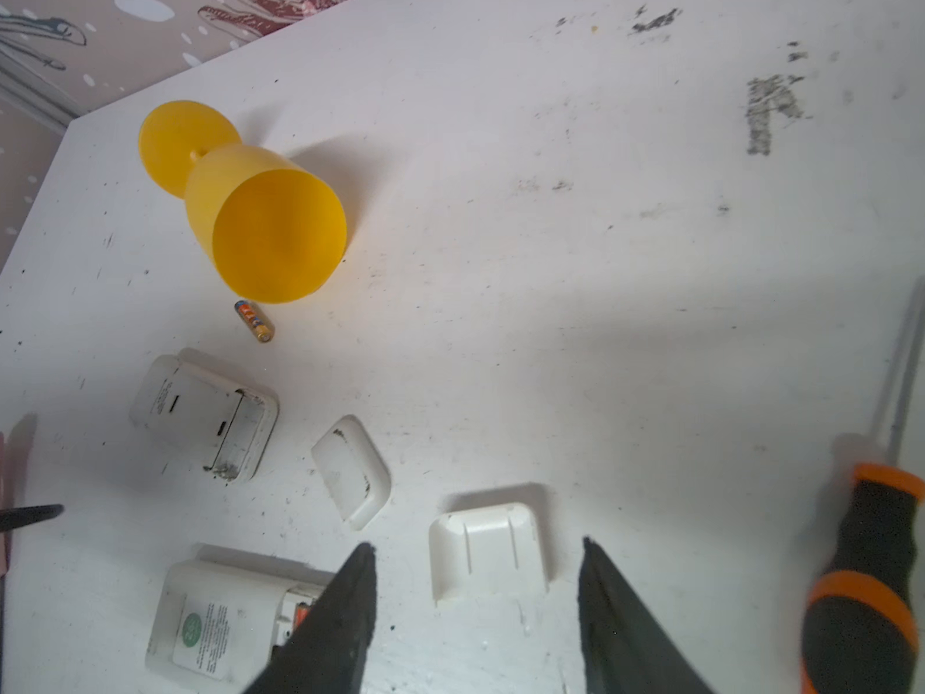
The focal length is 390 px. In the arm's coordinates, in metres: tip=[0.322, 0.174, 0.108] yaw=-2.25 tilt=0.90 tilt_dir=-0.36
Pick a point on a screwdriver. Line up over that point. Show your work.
Screwdriver: pixel (866, 576)
Spot straight below the gripper: (553, 533)
Gap right in the picture ≈ 0.103 m
Gap up in the picture ≈ -0.010 m
Picture right, in the arm's axes = (cos(yaw), sin(yaw)) = (cos(-2.25), sin(-2.25)) = (-0.628, -0.778)
Picture up, in the arm's axes = (-sin(yaw), cos(yaw)) = (0.778, -0.628)
Move = gap right * picture right + gap up * picture up = 0.103 * (-0.628, -0.778) + (-0.010) * (0.778, -0.628) = (-0.072, -0.074) m
New position = tip + move = (0.322, 0.174) + (-0.072, -0.074) = (0.250, 0.100) m
Length of the move = sqrt((-0.072)^2 + (-0.074)^2) = 0.103 m
Already lined up (within 0.02 m)? 0.103 >= 0.02, so no
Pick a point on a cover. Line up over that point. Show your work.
Cover: pixel (489, 566)
Spot straight below the gripper: (553, 533)
Gap right in the picture ≈ -0.031 m
Gap up in the picture ≈ -0.013 m
Picture right, in the arm's axes = (cos(yaw), sin(yaw)) = (cos(-2.25), sin(-2.25)) = (-0.628, -0.778)
Picture up, in the arm's axes = (-sin(yaw), cos(yaw)) = (0.778, -0.628)
Move = gap right * picture right + gap up * picture up = -0.031 * (-0.628, -0.778) + (-0.013) * (0.778, -0.628) = (0.009, 0.032) m
New position = tip + move = (0.322, 0.174) + (0.009, 0.032) = (0.331, 0.206) m
Length of the move = sqrt(0.009^2 + 0.032^2) = 0.033 m
Already lined up (within 0.02 m)? 0.033 >= 0.02, so no
